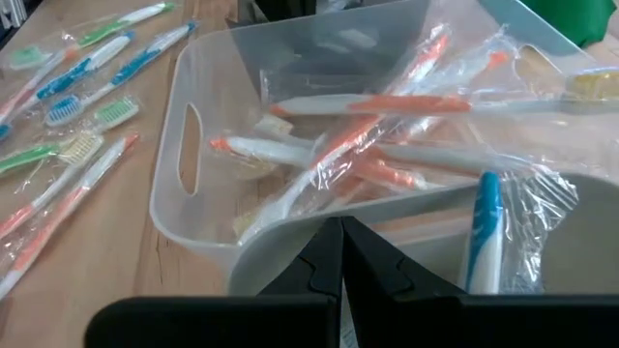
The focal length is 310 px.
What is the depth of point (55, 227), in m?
0.20
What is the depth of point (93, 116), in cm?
27.1
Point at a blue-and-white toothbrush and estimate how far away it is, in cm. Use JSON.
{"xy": [68, 109], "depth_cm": 27.3}
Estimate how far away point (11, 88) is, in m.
0.31
